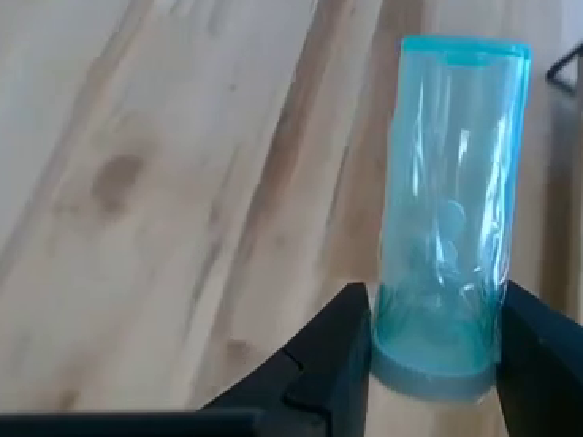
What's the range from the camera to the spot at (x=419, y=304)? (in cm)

8.9 cm

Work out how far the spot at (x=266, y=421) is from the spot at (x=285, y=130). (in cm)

28.0 cm

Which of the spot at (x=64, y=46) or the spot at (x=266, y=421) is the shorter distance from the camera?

The spot at (x=266, y=421)

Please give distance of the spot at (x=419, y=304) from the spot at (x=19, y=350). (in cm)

20.1 cm

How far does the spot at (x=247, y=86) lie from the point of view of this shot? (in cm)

31.2 cm

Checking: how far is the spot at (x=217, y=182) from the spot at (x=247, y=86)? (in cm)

6.6 cm

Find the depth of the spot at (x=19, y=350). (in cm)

23.4 cm

